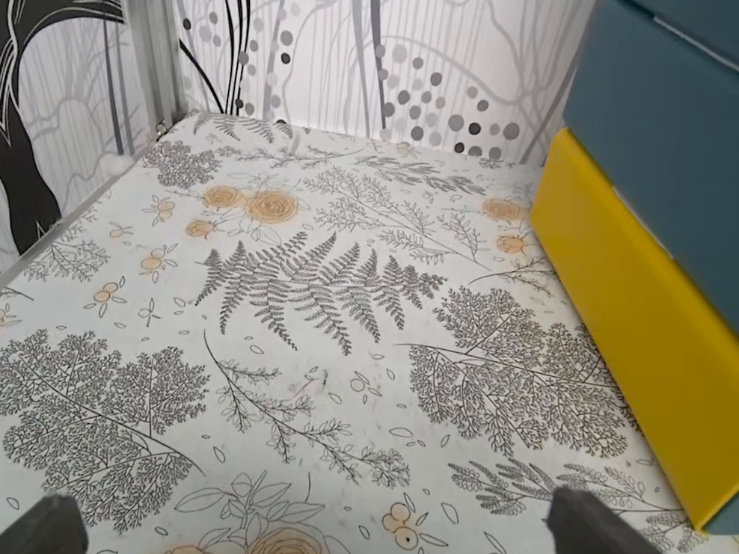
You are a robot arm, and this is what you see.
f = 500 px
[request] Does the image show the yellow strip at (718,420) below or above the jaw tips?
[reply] above
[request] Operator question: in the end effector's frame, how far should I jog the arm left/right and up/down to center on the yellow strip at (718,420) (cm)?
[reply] right: 15.7 cm, then down: 6.0 cm
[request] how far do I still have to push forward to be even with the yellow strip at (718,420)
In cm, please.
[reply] 7.7 cm
